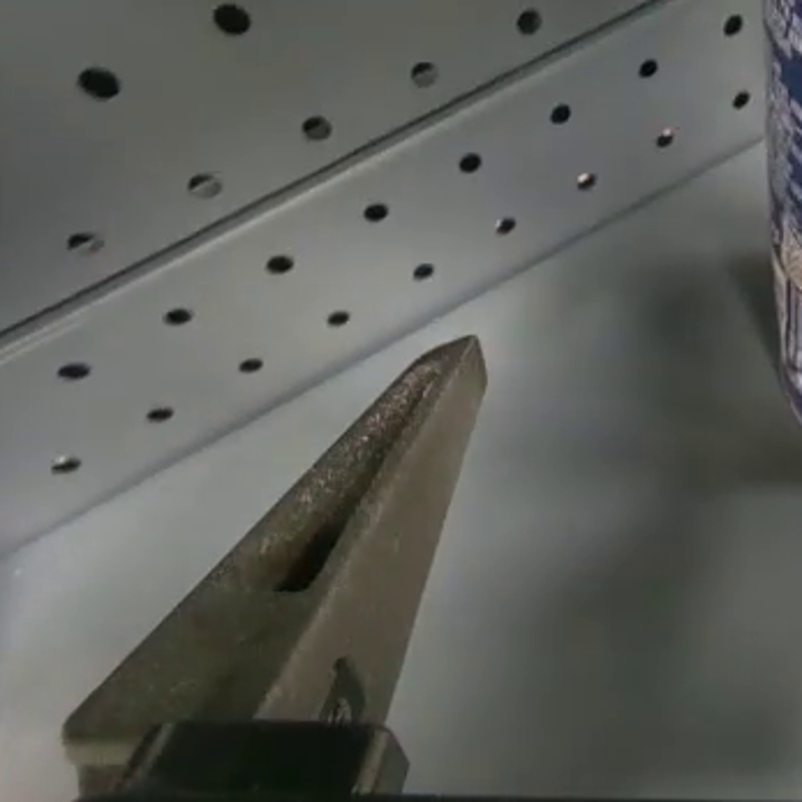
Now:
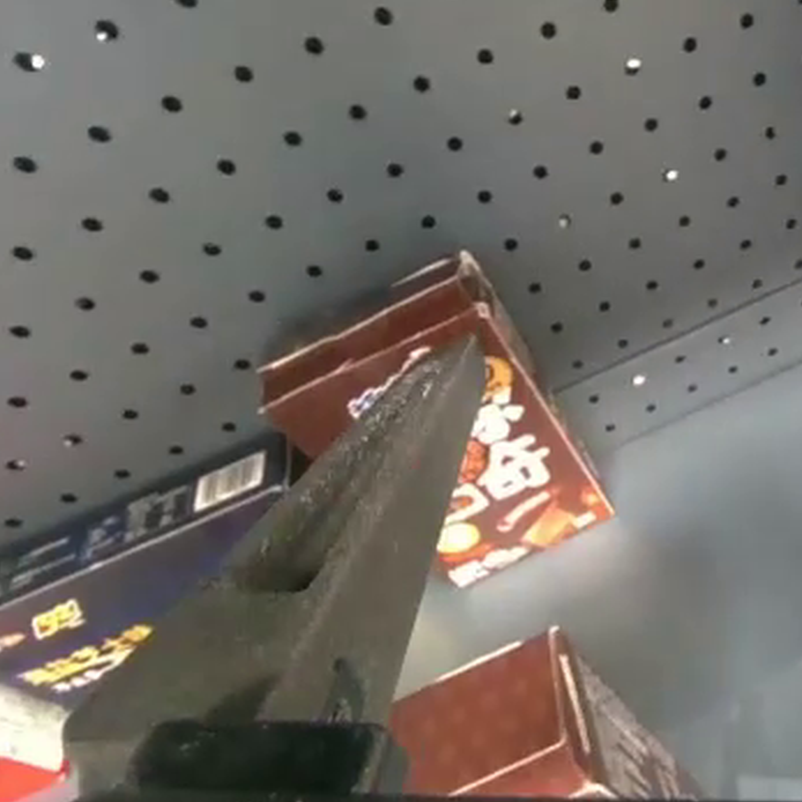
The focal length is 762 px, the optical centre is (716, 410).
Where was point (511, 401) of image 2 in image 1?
out of view
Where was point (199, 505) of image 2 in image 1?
out of view
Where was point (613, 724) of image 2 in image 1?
out of view
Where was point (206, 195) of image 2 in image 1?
out of view
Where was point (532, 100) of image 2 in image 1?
out of view
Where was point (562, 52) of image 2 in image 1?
out of view
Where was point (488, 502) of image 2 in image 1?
out of view
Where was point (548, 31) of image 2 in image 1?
out of view
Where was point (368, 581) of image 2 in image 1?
on the gripper
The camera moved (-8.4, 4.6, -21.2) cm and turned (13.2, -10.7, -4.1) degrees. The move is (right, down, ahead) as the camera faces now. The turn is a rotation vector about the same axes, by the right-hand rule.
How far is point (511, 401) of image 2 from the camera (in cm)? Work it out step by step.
Match in image 1: out of view, so can't triangulate
Estimated depth ≈ 31.9 cm
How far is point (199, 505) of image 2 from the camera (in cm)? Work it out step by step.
Match in image 1: out of view, so can't triangulate
Estimated depth ≈ 31.5 cm
